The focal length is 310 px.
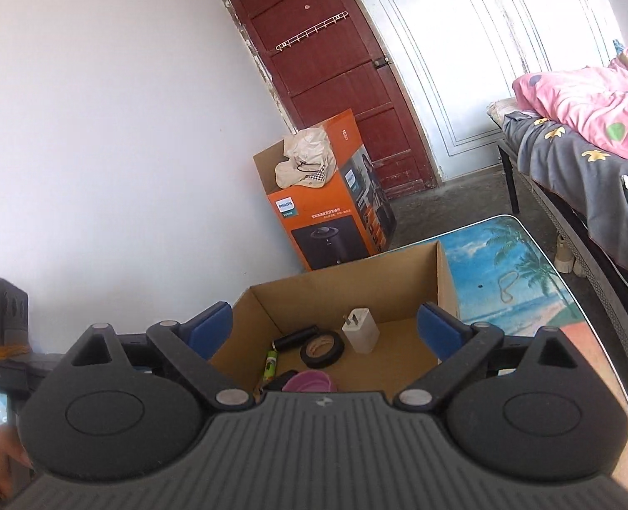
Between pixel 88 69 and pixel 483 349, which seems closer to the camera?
pixel 483 349

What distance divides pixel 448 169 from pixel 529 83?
124.8 cm

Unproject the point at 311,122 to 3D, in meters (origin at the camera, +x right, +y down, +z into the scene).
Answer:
(-0.023, -0.916, 2.022)

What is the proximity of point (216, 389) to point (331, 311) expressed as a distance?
16.44 inches

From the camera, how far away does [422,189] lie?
2011mm

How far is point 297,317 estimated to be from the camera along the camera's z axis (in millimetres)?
498

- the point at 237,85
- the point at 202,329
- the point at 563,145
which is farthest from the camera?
the point at 237,85

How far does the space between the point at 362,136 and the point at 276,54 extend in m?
0.842

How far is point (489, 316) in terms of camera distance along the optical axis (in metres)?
0.354

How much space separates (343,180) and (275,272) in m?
0.587

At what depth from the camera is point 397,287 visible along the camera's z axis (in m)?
0.410

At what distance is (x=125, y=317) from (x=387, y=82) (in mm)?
1875

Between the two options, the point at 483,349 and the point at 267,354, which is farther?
the point at 267,354

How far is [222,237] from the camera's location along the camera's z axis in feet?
4.359

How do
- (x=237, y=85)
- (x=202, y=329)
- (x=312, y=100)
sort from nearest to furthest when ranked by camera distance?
(x=202, y=329) < (x=237, y=85) < (x=312, y=100)

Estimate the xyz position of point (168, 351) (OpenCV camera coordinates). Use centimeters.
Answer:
(-3.9, 2.6, 7.4)

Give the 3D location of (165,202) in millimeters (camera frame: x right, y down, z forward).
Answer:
(-572, -196, 1092)

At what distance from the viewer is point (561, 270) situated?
0.847m

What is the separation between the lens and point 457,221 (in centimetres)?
150.7

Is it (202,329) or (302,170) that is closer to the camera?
(202,329)

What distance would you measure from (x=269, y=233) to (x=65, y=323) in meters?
1.112

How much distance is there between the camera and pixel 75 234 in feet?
2.476

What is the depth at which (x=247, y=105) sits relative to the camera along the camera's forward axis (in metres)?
1.696
